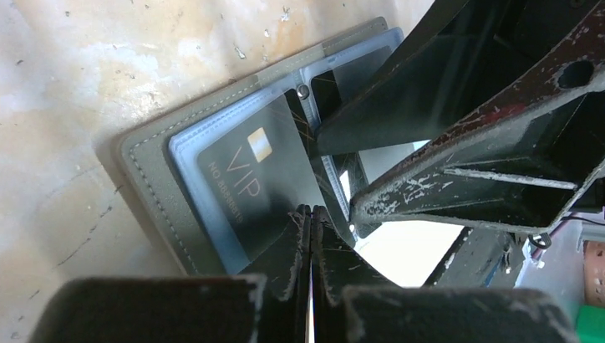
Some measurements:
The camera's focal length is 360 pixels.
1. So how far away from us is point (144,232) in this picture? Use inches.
The camera is 4.5 in from point (144,232).
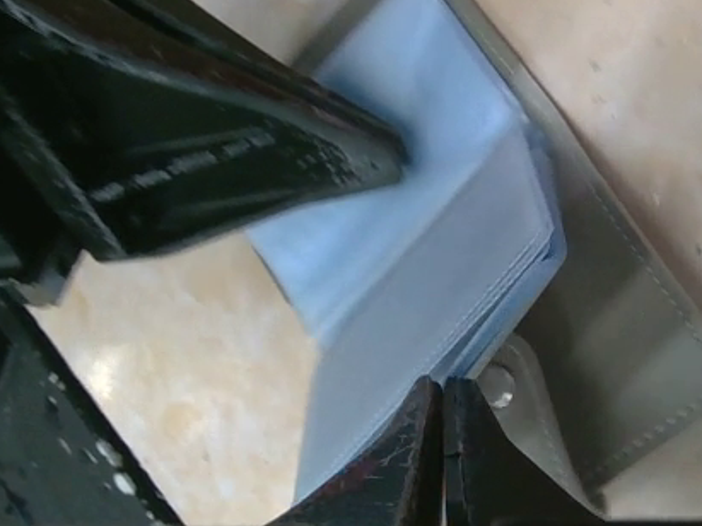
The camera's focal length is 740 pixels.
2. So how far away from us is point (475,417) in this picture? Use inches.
The camera is 4.5 in from point (475,417).
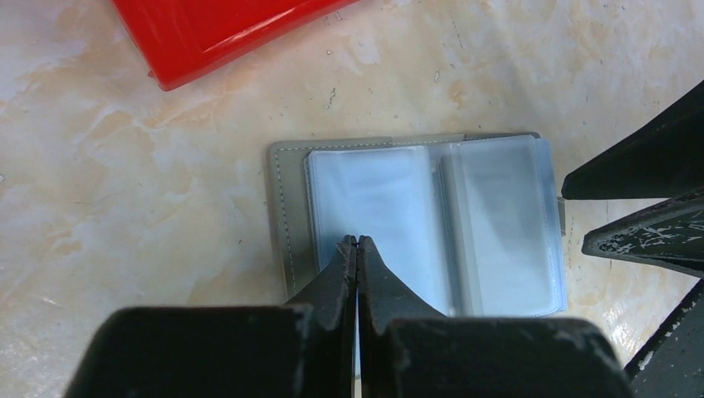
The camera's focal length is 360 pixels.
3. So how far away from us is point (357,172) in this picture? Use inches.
The camera is 6.3 in from point (357,172).
